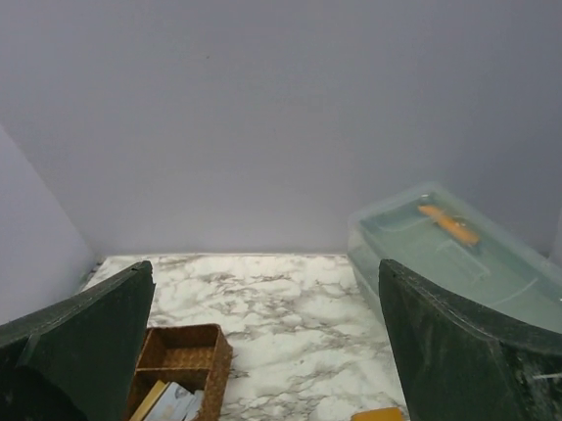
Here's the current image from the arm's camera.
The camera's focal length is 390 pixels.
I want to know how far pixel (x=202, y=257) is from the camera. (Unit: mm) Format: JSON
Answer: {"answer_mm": 1034}
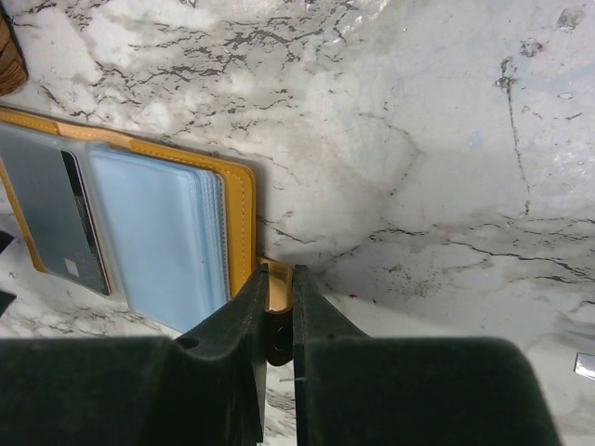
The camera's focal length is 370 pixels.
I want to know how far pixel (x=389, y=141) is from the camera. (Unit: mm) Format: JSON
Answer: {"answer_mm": 113}
